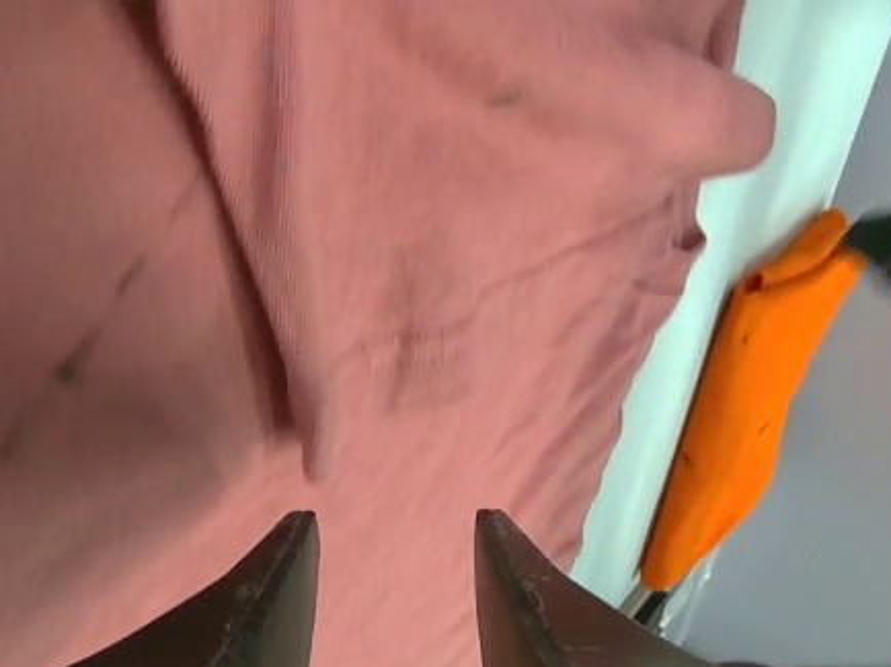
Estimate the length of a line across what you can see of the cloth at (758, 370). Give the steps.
True span: about 27.7 cm
Opposite edges: (664, 589), (827, 212)
Apparent span = sqrt((827 - 664)^2 + (589 - 212)^2) = 411 px
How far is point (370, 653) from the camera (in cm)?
23.4
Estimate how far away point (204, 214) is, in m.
0.13
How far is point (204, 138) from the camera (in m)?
0.12
